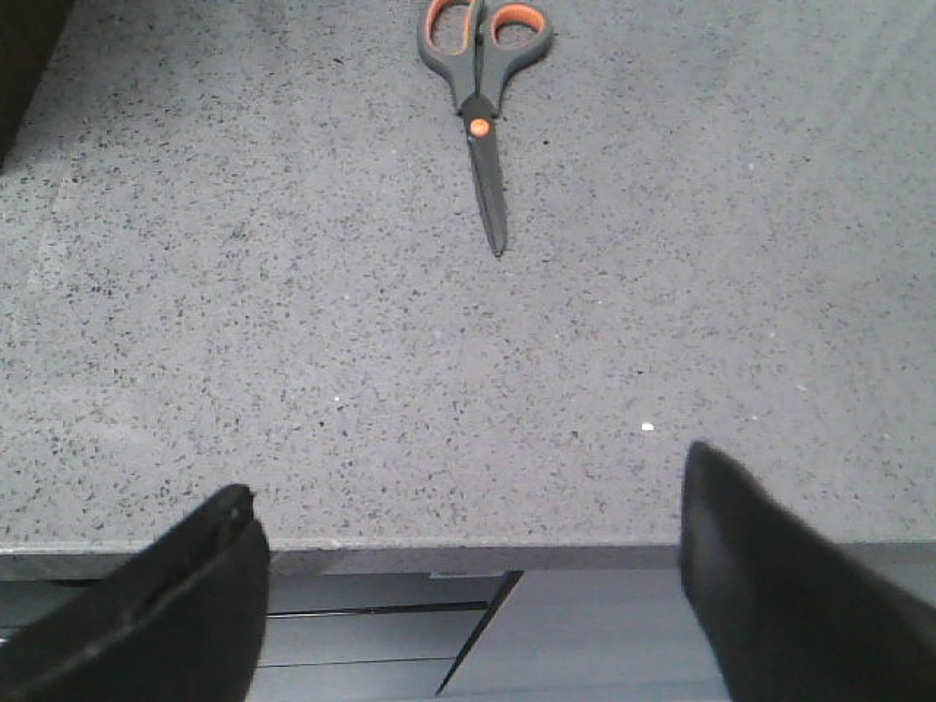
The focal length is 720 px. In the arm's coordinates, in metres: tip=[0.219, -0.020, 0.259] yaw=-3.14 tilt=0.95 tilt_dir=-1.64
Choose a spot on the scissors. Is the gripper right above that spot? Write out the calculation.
Scissors: at (478, 69)
Where the gripper would land: (442, 682)
Offset right in the picture ≈ 0.017 m
Offset up in the picture ≈ 0.311 m
Picture right, in the arm's axes = (cos(yaw), sin(yaw)) = (cos(-3.14), sin(-3.14)) = (-1.000, -0.002)
Picture up, in the arm's axes = (-sin(yaw), cos(yaw)) = (0.002, -1.000)
Move = offset right × picture right + offset up × picture up = 0.017 × (-1.000, -0.002) + 0.311 × (0.002, -1.000) = (-0.016, -0.311) m
New position = tip + move = (0.219, -0.020) + (-0.016, -0.311) = (0.203, -0.331) m
Length of the move = √((-0.016)² + (-0.311)²) = 0.311 m
Lined up (within 0.02 m)? 0.311 ≥ 0.02, so no
